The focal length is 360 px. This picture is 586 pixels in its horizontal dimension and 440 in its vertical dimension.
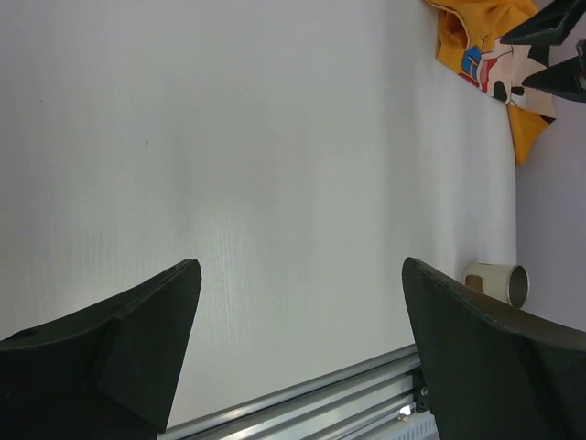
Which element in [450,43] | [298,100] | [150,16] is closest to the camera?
[150,16]

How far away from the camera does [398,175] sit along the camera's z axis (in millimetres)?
539

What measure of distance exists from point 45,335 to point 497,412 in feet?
0.316

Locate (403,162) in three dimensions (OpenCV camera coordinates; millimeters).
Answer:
(161, -88, 545)

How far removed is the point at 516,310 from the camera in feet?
0.296

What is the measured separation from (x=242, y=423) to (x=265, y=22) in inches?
17.67

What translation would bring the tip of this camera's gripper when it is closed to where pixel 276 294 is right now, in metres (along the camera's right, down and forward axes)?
(-0.026, 0.066, 0.265)

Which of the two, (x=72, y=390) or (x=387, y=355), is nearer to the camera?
(x=72, y=390)

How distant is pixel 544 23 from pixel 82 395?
1.778 ft

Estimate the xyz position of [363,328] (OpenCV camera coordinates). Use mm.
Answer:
(93, 151, 499)

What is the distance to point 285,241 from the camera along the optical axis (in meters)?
0.421

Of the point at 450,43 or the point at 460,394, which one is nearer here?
the point at 460,394

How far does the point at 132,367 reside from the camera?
0.296 ft

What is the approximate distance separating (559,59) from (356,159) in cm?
58.5

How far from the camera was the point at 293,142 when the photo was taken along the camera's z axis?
1.400 ft

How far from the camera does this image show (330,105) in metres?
0.459

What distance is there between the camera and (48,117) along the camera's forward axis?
0.940 feet

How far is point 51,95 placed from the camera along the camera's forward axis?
0.288m

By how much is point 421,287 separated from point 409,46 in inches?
21.22

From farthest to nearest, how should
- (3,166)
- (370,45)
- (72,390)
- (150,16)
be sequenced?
1. (370,45)
2. (150,16)
3. (3,166)
4. (72,390)

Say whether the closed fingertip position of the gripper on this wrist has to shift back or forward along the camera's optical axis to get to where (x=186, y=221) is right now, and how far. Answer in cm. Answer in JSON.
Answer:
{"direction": "forward", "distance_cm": 20.4}

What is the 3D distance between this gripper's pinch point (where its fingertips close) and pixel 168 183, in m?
0.237

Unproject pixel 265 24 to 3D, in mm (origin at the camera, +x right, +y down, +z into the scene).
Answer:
(-37, -223, 403)

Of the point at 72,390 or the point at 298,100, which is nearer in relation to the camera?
the point at 72,390

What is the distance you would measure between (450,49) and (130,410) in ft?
2.242

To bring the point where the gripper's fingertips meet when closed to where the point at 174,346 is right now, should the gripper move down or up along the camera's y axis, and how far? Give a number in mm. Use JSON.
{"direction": "down", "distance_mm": 23}

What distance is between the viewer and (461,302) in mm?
94
